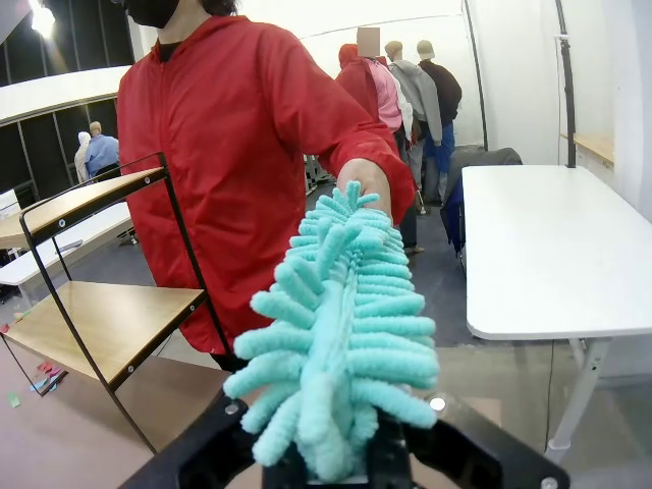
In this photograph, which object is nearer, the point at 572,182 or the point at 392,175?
the point at 392,175

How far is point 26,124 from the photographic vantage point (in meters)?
4.165

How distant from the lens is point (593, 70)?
7.507ft

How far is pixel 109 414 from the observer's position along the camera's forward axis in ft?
1.638

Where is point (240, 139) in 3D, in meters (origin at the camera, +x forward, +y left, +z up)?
(0.569, 0.142, 0.190)

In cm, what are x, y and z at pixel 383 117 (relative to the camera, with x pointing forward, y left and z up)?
(209.1, -33.9, 83.1)

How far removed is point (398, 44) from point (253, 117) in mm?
2601

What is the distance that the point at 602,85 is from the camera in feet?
7.395

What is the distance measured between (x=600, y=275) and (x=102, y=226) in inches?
84.64

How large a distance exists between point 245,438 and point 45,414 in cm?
69.4

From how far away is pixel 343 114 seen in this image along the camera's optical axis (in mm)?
530

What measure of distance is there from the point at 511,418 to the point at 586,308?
0.883 m

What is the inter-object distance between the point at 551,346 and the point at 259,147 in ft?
5.157

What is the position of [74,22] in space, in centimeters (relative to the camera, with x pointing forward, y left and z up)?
(414.6, 421.4, 387.8)

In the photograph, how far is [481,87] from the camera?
2892 mm

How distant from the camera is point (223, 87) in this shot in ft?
1.793

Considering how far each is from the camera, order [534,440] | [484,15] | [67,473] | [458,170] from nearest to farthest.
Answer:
[67,473]
[534,440]
[458,170]
[484,15]

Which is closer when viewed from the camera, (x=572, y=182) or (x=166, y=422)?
(x=166, y=422)

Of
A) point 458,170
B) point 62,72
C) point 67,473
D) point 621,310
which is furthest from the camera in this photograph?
point 62,72

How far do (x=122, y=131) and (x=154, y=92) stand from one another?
134 millimetres

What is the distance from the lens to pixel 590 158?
162.9 centimetres

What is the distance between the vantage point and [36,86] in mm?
3917

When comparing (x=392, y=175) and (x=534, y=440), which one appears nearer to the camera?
(x=392, y=175)
